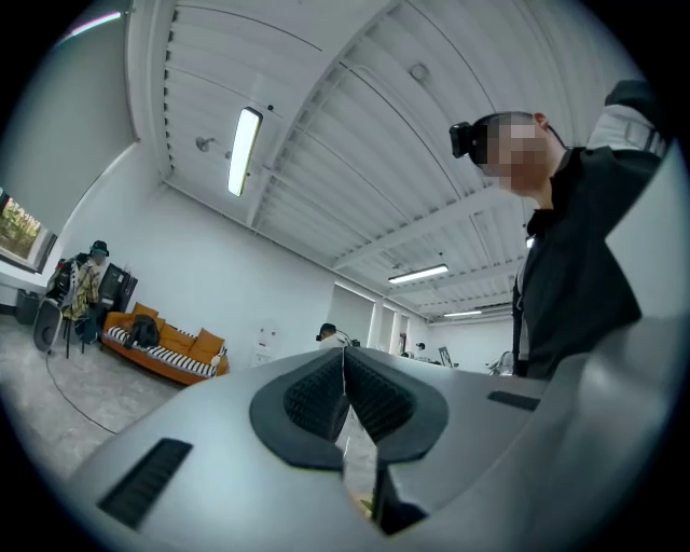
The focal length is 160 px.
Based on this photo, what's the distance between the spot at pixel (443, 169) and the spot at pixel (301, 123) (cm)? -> 150.3 centimetres.
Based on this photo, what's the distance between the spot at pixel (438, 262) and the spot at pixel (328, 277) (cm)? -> 234.9 centimetres.
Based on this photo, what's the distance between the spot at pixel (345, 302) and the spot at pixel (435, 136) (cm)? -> 351.9 centimetres.
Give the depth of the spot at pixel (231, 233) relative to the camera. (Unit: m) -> 2.579 metres.
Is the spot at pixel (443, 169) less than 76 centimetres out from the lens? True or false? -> False.
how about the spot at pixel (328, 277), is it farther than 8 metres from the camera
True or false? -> False.
